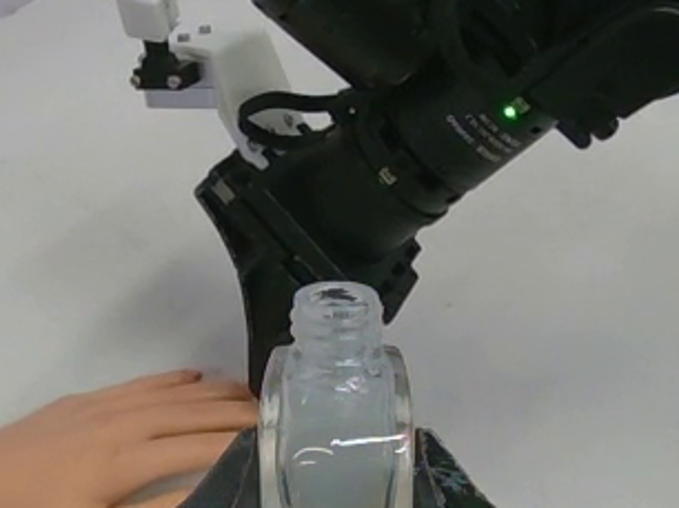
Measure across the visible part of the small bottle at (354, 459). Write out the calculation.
Real size ≈ 2.3 cm
Opposite edges: (260, 459), (411, 459)
Size in the image = 411 - 260 = 151 px
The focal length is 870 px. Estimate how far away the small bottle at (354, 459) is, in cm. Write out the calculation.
Depth = focal length × real size / size in the image = 870 × 2.3 / 151 = 13.3 cm
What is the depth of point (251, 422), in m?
0.45
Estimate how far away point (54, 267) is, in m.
0.53
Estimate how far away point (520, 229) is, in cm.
55.8
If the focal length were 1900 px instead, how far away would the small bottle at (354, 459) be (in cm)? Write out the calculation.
Depth = focal length × real size / size in the image = 1900 × 2.3 / 151 = 28.9 cm
